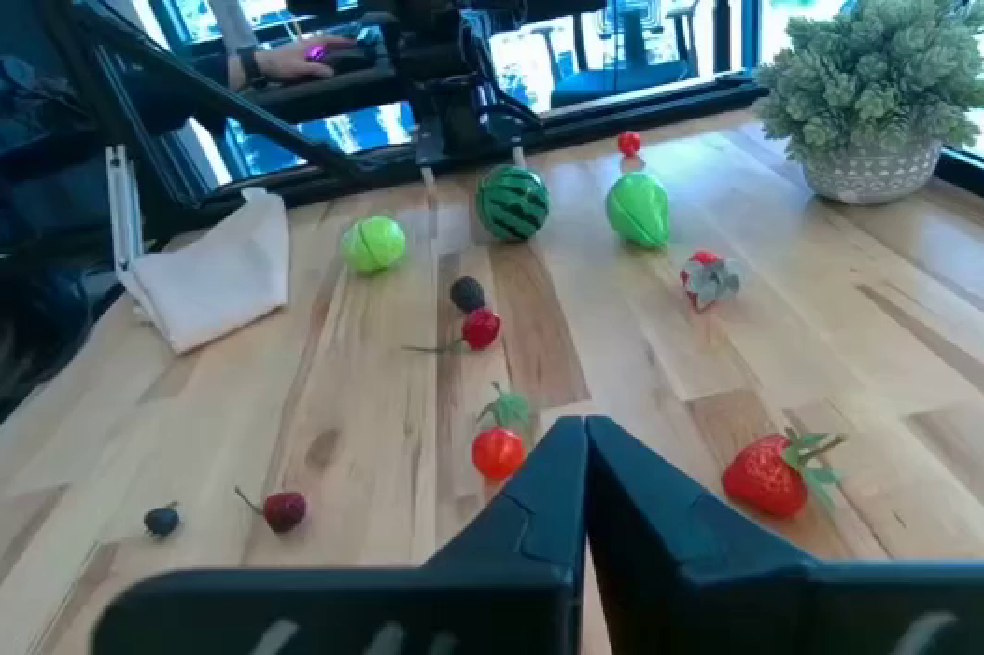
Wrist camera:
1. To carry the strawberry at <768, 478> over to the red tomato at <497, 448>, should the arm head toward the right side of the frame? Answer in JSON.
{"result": "no"}
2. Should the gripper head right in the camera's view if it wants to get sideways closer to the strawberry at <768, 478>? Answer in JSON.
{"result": "yes"}
